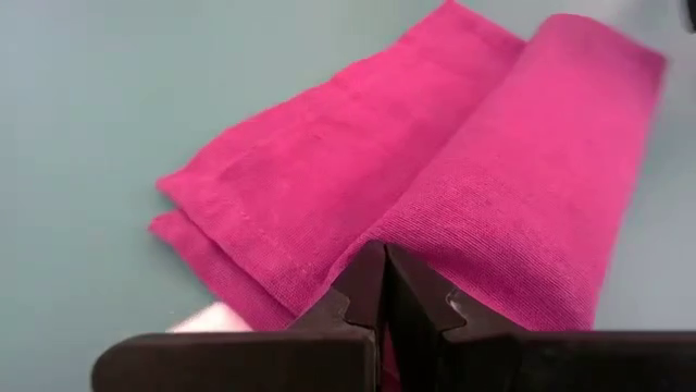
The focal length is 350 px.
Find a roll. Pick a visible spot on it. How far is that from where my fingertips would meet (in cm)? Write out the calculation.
Where the fingertips would meet: pixel (383, 260), depth ≈ 11.0 cm
Roll: pixel (544, 152), depth ≈ 13.5 cm
Ahead = object depth − fingertip depth = 13.5 − 11.0 = 2.5 cm
Right of the fingertips ≈ 6.4 cm
Down from the fingertips ≈ -3.7 cm
Straight-line distance = √(ahead² + right² + down²) = √(2.5² + 6.4² + (-3.7)²) = 7.8 cm
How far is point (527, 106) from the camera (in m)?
0.148
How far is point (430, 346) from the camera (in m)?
0.064
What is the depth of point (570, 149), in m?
0.139
